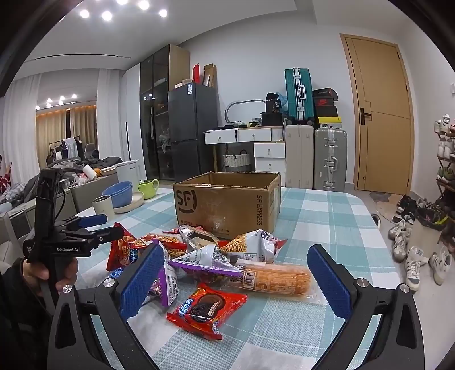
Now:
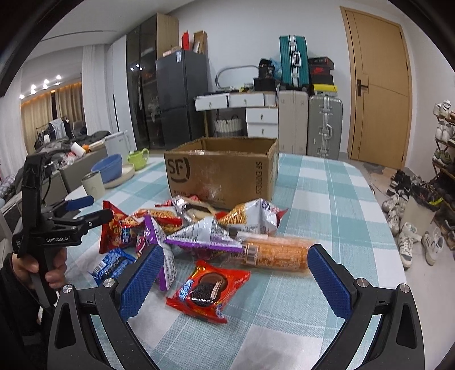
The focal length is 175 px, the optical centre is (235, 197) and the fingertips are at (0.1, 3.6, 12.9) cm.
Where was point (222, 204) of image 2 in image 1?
[226, 235]
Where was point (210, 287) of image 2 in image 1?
[209, 306]
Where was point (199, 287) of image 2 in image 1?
[198, 305]
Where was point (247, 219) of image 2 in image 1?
[247, 248]
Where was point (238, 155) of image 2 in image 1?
[241, 188]
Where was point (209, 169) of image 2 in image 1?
[214, 202]
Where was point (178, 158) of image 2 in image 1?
[186, 190]
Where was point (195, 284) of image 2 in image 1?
[195, 303]
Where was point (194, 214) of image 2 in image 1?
[198, 241]
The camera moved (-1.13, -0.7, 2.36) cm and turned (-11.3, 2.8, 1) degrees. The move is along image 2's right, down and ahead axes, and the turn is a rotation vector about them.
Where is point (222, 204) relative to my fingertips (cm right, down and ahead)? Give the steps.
Match in image 1: (226, 235)
Lens distortion: small
Corrected for the turn = (226, 235) rotated by (11.3, -2.8, -1) degrees = (218, 200)
Shift in x = 218 − 222 = -4 px, too small to triangulate
Depth by eye ≈ 34.7 cm
Right of the camera = (x − centre x) × depth ÷ focal length = (222 − 235) × 34.7 ÷ 175 = -2.6 cm
Down from the camera = (y − centre y) × depth ÷ focal length = (204 − 197) × 34.7 ÷ 175 = 1.4 cm
From the fingertips = (right, down, depth) − fingertips = (-2.6, 1.4, 34.7) − (0.1, 3.6, 12.9) = (-2.7, -2.2, 21.8) cm
If I closed now, would that point be between the fingertips? no
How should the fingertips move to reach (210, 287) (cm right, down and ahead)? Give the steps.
Match in image 1: (209, 306)
Lens distortion: too large to triangulate
Depth by eye ≈ 17.8 cm
Right of the camera ≈ -2.8 cm
Down from the camera ≈ 10.2 cm
From the fingertips = (right, down, depth) − fingertips = (-2.8, 10.2, 17.8) − (0.1, 3.6, 12.9) = (-2.9, 6.6, 4.9) cm
If I closed now, would that point be between the fingertips? no
